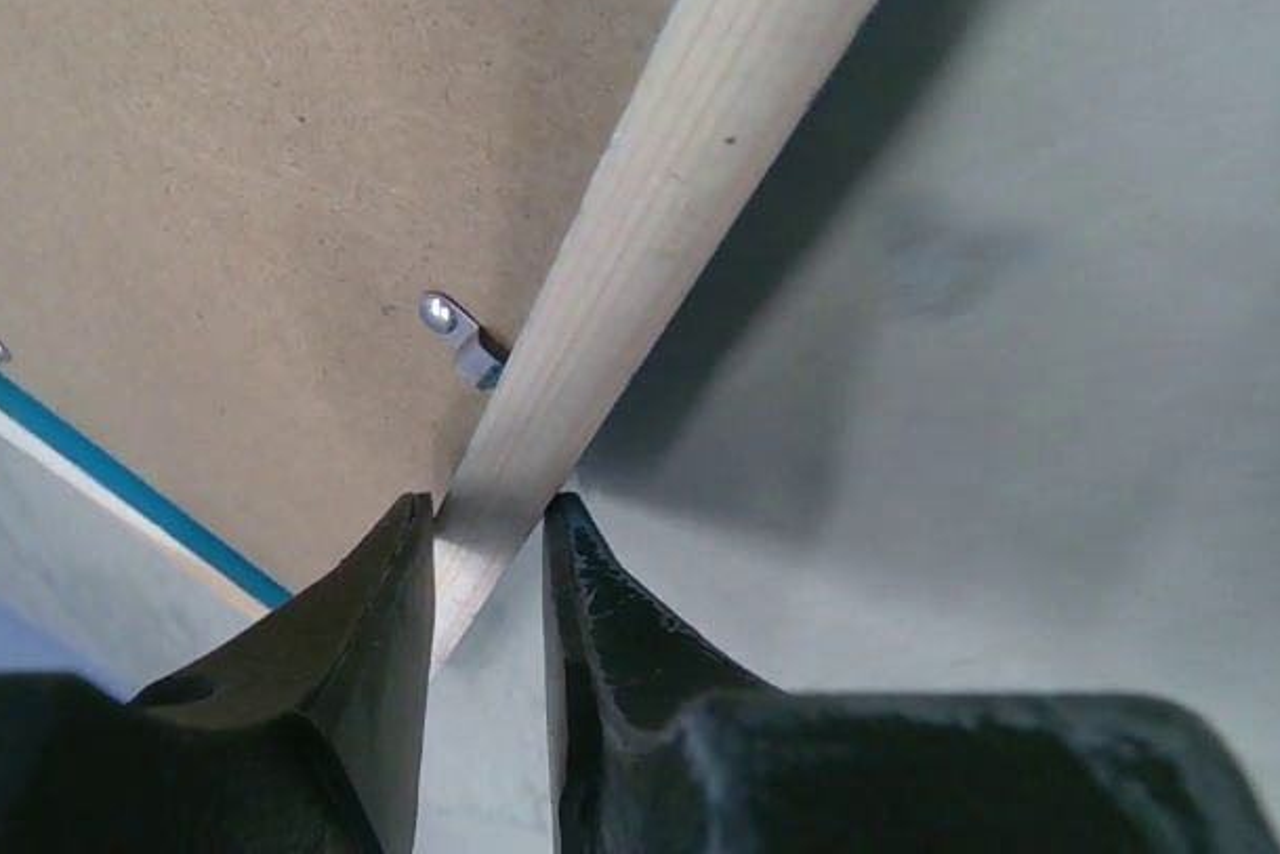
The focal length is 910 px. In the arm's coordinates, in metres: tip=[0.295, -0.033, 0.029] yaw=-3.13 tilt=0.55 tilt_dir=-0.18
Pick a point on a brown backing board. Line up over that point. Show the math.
Brown backing board: at (173, 95)
Spot straight below the gripper: (495, 510)
Error right in the image ≈ -0.066 m
Error up in the image ≈ 0.052 m
Image right, in the arm's axes = (cos(yaw), sin(yaw)) = (cos(-3.13), sin(-3.13)) = (-1.000, -0.012)
Image up, in the arm's axes = (-sin(yaw), cos(yaw)) = (0.012, -1.000)
Move = error right × image right + error up × image up = -0.066 × (-1.000, -0.012) + 0.052 × (0.012, -1.000) = (0.067, -0.051) m
Goal = tip + move = (0.295, -0.033) + (0.067, -0.051) = (0.362, -0.084) m
Distance to move = √(0.067² + (-0.051)²) = 0.084 m
Lined up before the move (within 0.02 m)? 0.084 ≥ 0.02, so no
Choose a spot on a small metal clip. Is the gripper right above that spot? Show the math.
Small metal clip: at (446, 318)
Spot straight below the gripper: (495, 510)
Error right in the image ≈ -0.016 m
Error up in the image ≈ 0.026 m
Image right, in the arm's axes = (cos(yaw), sin(yaw)) = (cos(-3.13), sin(-3.13)) = (-1.000, -0.012)
Image up, in the arm's axes = (-sin(yaw), cos(yaw)) = (0.012, -1.000)
Move = error right × image right + error up × image up = -0.016 × (-1.000, -0.012) + 0.026 × (0.012, -1.000) = (0.016, -0.026) m
Goal = tip + move = (0.295, -0.033) + (0.016, -0.026) = (0.311, -0.059) m
Distance to move = √(0.016² + (-0.026)²) = 0.031 m
Lined up (within 0.02 m)? 0.031 ≥ 0.02, so no
